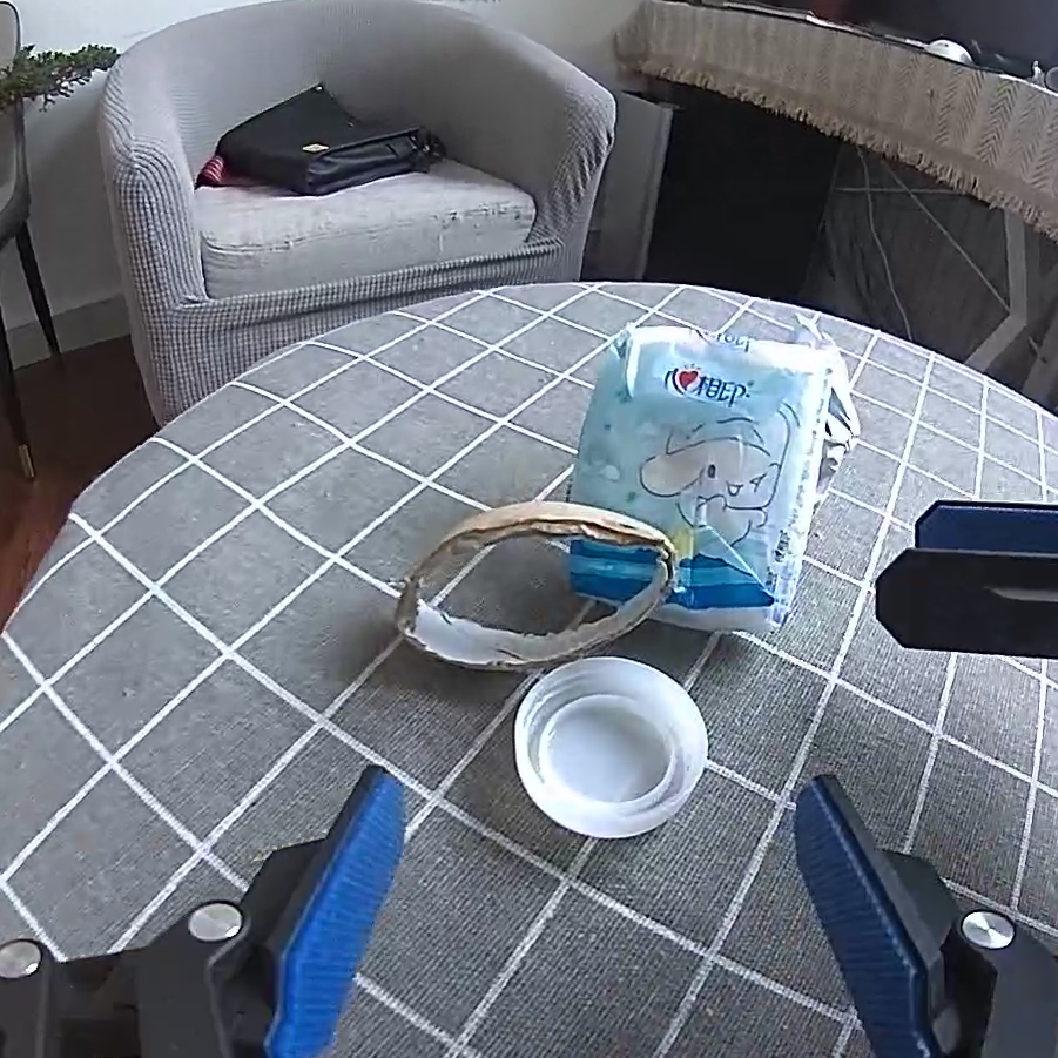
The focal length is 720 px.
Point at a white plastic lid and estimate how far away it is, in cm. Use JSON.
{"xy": [610, 750], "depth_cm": 15.4}
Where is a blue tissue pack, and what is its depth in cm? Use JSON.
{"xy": [713, 476], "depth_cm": 17.1}
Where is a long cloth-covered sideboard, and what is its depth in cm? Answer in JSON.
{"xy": [1013, 122], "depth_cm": 64.7}
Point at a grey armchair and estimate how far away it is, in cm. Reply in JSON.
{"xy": [356, 204], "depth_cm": 83.9}
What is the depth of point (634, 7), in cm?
120.8
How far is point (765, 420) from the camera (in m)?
0.168
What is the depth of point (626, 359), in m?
0.176
